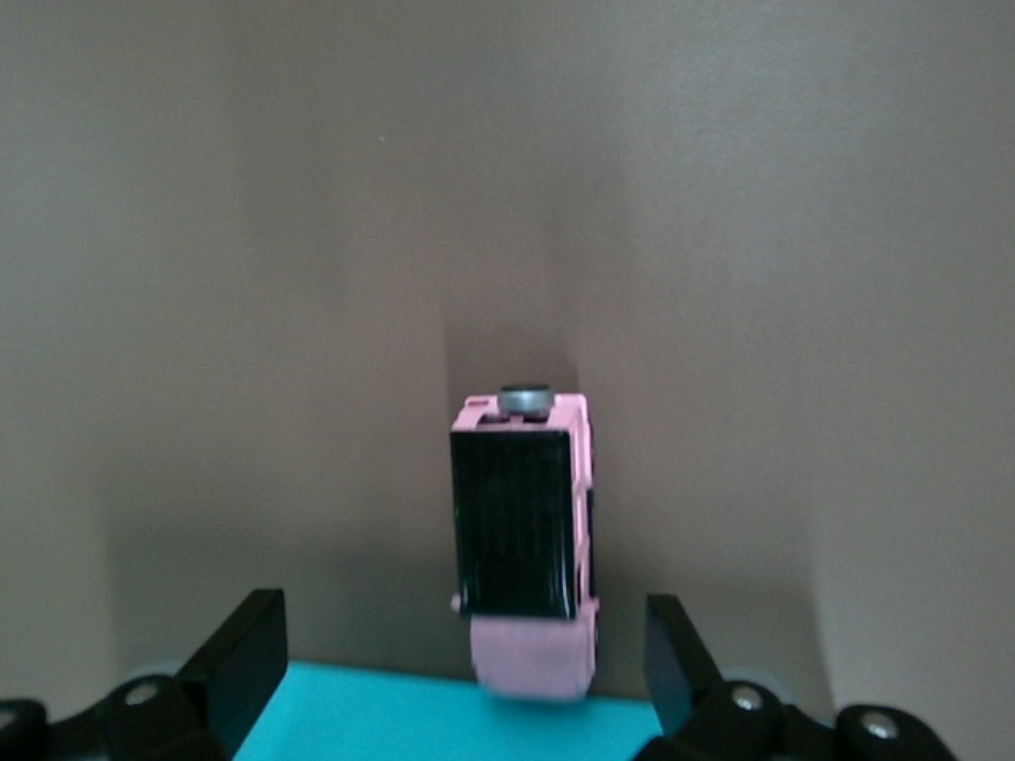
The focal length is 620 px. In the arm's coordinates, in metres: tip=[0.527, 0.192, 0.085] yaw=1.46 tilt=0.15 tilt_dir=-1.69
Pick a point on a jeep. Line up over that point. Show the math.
Jeep: at (524, 539)
Spot straight below the gripper: (486, 572)
Error right in the picture ≈ 0.012 m
Error up in the picture ≈ 0.010 m
Picture right, in the arm's axes = (cos(yaw), sin(yaw)) = (cos(1.46), sin(1.46)) = (0.111, 0.994)
Picture up, in the arm's axes = (-sin(yaw), cos(yaw)) = (-0.994, 0.111)
Move = error right × picture right + error up × picture up = 0.012 × (0.111, 0.994) + 0.010 × (-0.994, 0.111) = (-0.009, 0.013) m
Goal = tip + move = (0.527, 0.192) + (-0.009, 0.013) = (0.518, 0.205) m
Length of the move = √((-0.009)² + 0.013²) = 0.016 m
Lined up before the move (within 0.02 m)? 0.016 < 0.02, so yes
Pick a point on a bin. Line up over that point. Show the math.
Bin: at (395, 715)
Spot straight below the gripper: (486, 572)
Error right in the picture ≈ -0.041 m
Error up in the picture ≈ -0.072 m
Picture right, in the arm's axes = (cos(yaw), sin(yaw)) = (cos(1.46), sin(1.46)) = (0.111, 0.994)
Picture up, in the arm's axes = (-sin(yaw), cos(yaw)) = (-0.994, 0.111)
Move = error right × picture right + error up × picture up = -0.041 × (0.111, 0.994) + (-0.072) × (-0.994, 0.111) = (0.067, -0.049) m
Goal = tip + move = (0.527, 0.192) + (0.067, -0.049) = (0.594, 0.143) m
Length of the move = √(0.067² + (-0.049)²) = 0.083 m
Lined up before the move (within 0.02 m)? 0.083 ≥ 0.02, so no
